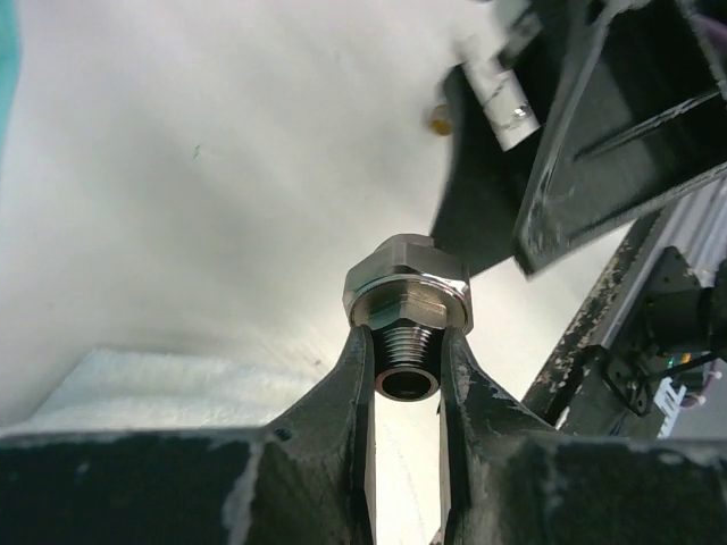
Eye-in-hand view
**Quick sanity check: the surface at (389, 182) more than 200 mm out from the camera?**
yes

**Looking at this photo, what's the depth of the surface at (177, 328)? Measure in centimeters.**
about 30.3 cm

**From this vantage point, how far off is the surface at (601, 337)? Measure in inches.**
about 18.1 in

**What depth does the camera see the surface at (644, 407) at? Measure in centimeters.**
about 45.0 cm

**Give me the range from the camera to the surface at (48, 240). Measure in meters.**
about 0.286 m

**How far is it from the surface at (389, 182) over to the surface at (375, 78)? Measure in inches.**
about 3.5 in

